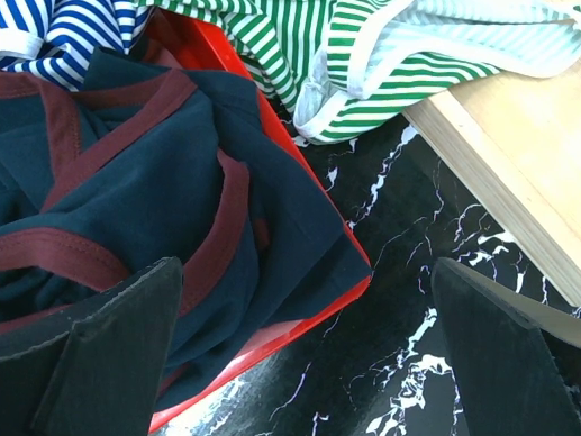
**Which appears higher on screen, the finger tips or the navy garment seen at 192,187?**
The navy garment seen at 192,187

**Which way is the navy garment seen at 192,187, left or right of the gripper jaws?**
Left

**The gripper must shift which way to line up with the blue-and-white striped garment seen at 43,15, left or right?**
Left

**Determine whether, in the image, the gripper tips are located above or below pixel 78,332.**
Above

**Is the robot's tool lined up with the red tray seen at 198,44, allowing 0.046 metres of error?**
No

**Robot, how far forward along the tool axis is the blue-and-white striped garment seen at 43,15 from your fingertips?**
0.172 metres

